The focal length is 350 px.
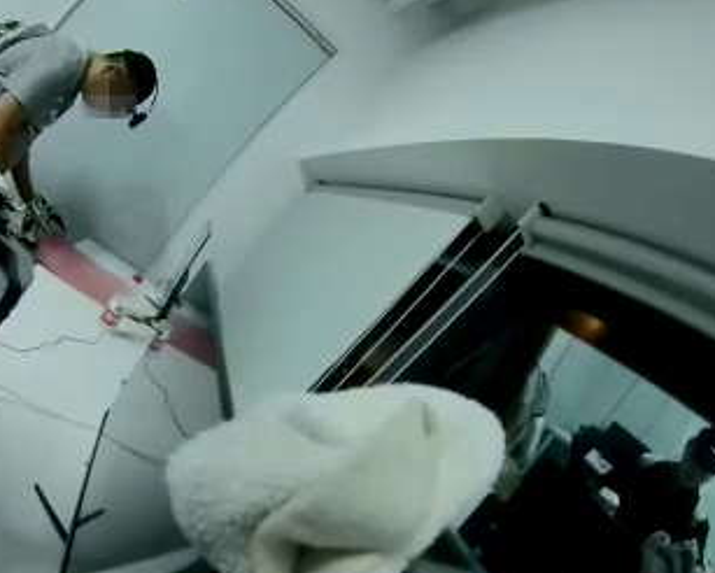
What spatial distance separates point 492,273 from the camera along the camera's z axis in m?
0.744

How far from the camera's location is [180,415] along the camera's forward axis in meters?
0.875

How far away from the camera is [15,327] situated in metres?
0.631

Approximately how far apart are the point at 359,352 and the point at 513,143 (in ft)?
1.796

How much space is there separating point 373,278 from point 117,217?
1458 millimetres

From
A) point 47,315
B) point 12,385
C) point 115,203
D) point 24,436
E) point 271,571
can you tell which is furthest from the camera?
point 115,203

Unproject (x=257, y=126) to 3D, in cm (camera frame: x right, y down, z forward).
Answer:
(-49.6, -85.5, 180.8)

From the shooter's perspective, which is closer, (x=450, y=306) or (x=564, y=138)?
(x=564, y=138)

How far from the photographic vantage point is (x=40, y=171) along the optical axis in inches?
53.66

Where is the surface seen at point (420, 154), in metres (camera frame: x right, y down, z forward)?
(0.172, -0.359, 0.978)

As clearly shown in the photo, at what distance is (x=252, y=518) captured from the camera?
0.065 meters

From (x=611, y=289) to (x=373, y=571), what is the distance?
0.678m

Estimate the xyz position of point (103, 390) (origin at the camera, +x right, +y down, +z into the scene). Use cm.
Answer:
(-64.0, 23.5, 72.3)

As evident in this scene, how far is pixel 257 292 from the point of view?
1.473m

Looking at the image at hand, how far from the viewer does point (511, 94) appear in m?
0.805

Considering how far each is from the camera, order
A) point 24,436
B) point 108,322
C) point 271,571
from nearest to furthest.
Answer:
point 271,571 < point 24,436 < point 108,322

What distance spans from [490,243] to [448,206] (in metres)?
0.154

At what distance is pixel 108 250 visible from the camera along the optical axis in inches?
63.56

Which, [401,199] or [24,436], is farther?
[401,199]

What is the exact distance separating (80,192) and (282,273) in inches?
45.92

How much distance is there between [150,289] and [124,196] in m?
0.515

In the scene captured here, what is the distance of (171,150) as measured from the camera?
164.9 centimetres

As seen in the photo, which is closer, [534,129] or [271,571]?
[271,571]
